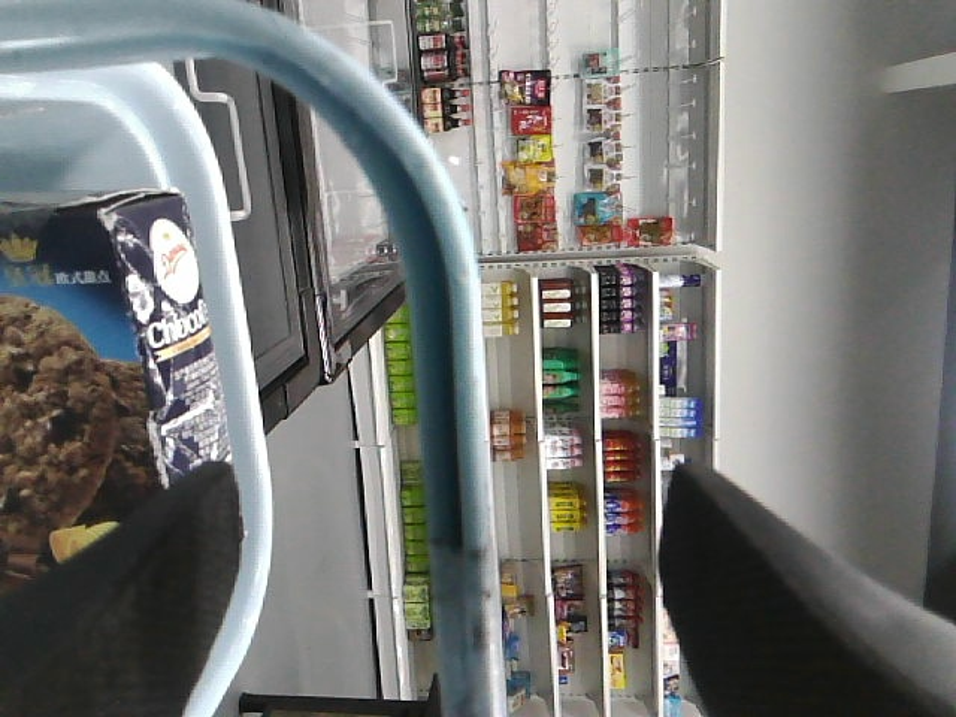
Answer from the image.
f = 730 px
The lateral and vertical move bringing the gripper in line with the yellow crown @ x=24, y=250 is 10.7 centimetres to the left and 2.2 centimetres up.
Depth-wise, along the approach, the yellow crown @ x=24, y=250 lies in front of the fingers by 7.8 centimetres.
